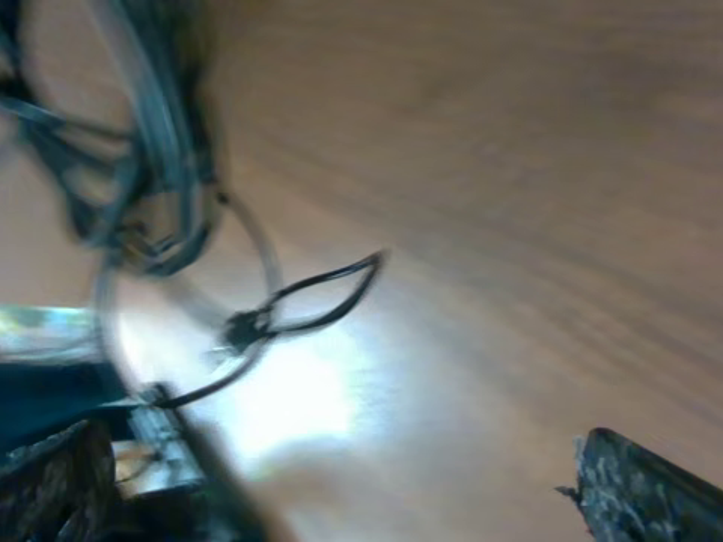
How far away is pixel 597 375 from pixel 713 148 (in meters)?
0.137

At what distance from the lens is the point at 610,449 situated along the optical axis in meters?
0.086

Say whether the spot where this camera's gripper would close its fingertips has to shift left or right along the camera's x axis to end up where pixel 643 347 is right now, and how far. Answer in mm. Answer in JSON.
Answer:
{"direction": "right", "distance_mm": 157}

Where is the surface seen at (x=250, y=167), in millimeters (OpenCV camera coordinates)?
(-127, -118, 556)

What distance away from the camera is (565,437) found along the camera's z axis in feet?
0.958

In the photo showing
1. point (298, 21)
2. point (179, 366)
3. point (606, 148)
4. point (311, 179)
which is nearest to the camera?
point (606, 148)

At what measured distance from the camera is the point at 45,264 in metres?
0.823

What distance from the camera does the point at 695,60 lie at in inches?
10.57

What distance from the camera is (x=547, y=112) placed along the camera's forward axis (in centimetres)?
32.3

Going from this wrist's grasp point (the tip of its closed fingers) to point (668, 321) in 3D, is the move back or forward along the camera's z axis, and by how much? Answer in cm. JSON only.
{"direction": "forward", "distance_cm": 16.9}

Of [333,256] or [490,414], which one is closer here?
[490,414]

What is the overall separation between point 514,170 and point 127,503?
1.482 ft

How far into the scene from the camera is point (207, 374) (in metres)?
0.570

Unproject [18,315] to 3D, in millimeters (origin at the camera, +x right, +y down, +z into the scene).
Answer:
(-1680, 218, 2342)

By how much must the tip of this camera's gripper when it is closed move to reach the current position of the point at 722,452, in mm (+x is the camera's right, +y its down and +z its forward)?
(179, 54, 147)

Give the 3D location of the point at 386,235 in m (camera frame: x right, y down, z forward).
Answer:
(0.020, -0.029, 0.406)

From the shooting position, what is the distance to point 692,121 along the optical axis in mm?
266

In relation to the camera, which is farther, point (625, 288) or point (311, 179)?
point (311, 179)

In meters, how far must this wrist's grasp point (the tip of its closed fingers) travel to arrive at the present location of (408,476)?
0.297

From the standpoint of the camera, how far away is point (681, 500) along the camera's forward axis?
69 millimetres

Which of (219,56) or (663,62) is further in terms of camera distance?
(219,56)

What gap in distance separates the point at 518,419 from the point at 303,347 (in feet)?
0.707

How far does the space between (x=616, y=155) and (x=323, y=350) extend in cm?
27.8

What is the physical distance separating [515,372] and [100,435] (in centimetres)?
27.4

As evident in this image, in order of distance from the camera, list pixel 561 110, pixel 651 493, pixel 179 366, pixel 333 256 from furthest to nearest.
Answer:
pixel 179 366 → pixel 333 256 → pixel 561 110 → pixel 651 493

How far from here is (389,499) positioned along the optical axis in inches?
14.73

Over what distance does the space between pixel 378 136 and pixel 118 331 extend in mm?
565
